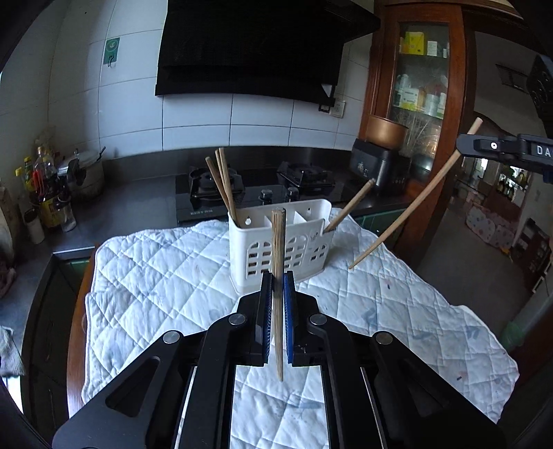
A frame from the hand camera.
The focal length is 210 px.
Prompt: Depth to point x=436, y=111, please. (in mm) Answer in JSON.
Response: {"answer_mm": 805}

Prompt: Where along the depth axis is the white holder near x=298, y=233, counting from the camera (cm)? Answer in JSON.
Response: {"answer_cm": 33.8}

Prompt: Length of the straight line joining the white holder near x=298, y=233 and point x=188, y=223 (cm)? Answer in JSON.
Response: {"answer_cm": 38.8}

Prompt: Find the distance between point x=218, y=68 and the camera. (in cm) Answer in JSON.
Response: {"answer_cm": 71.7}

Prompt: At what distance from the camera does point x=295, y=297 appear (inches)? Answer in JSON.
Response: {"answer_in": 3.9}

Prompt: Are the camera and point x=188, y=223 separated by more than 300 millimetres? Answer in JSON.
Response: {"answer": true}

